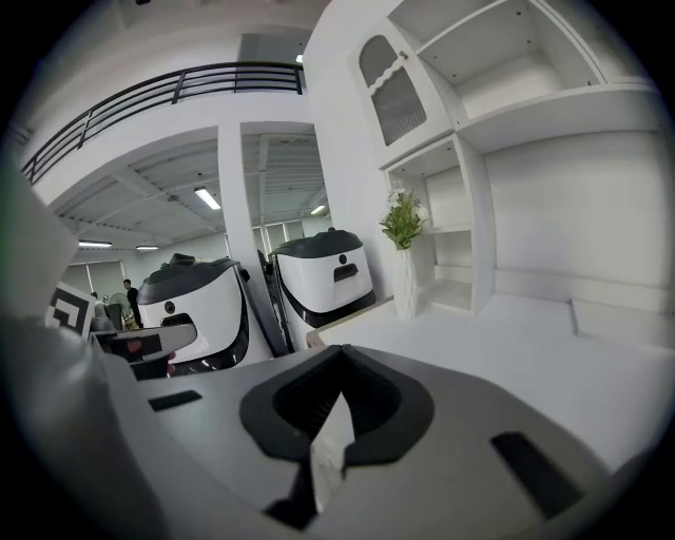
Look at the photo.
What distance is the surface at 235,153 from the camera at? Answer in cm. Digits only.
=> 108.3
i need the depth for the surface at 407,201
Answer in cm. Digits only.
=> 36.8
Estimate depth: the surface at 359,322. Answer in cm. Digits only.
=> 49.5
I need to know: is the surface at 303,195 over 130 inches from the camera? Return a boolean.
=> true
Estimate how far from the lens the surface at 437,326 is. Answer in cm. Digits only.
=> 37.9
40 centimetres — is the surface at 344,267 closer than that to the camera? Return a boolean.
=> false
